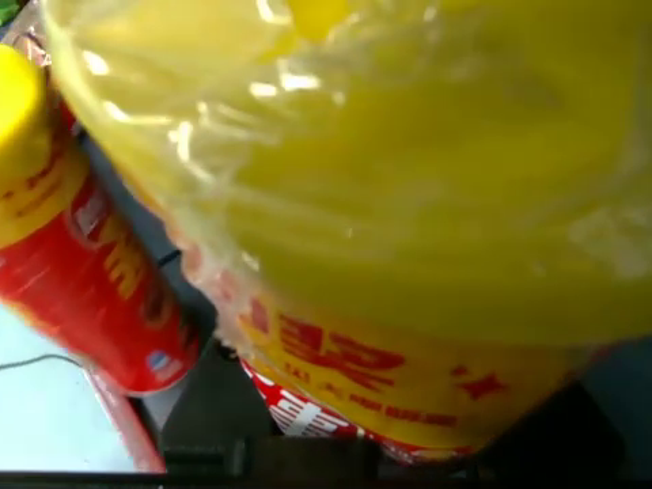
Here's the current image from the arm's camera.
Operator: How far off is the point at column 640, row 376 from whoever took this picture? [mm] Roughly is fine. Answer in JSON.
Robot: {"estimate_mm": 292}
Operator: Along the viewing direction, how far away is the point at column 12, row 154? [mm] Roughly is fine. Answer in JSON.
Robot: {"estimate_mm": 120}
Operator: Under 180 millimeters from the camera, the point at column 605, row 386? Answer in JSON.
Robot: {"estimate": false}
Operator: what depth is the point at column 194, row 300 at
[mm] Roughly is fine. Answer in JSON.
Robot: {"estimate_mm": 324}
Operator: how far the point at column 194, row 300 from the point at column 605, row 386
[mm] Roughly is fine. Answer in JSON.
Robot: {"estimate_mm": 283}
